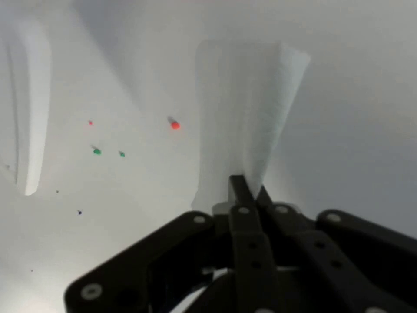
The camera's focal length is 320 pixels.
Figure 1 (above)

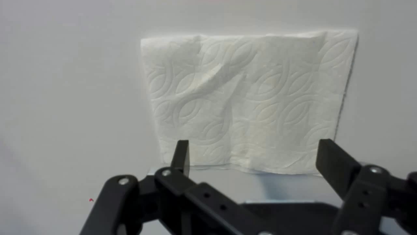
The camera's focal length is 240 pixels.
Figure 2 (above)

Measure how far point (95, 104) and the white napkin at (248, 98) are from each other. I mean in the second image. 15.9 cm.
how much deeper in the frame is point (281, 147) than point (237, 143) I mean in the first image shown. 13.6 cm.
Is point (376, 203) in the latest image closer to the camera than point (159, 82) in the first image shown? Yes.
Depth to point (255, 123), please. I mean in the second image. 23.6 cm.
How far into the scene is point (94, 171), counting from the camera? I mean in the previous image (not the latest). 39.9 cm.
